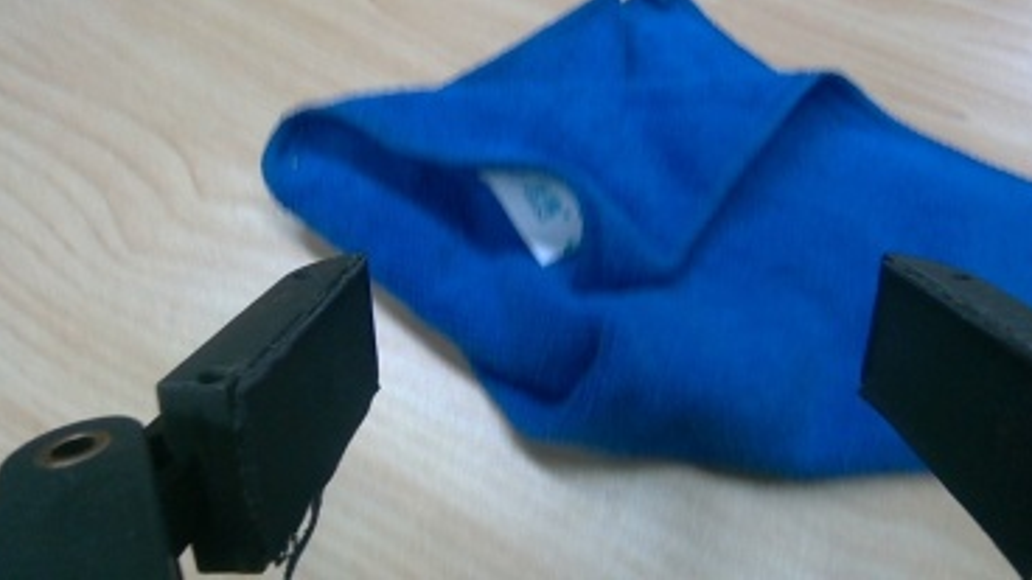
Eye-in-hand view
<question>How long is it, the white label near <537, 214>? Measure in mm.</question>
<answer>Roughly 27 millimeters at its longest.</answer>
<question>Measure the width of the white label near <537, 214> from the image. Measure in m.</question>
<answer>0.019 meters wide.</answer>
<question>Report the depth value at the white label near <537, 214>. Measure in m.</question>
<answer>0.168 meters.</answer>
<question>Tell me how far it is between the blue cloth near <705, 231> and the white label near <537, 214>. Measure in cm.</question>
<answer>The distance is about 5.0 centimeters.</answer>
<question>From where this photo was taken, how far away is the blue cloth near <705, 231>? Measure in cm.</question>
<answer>17.9 centimeters.</answer>
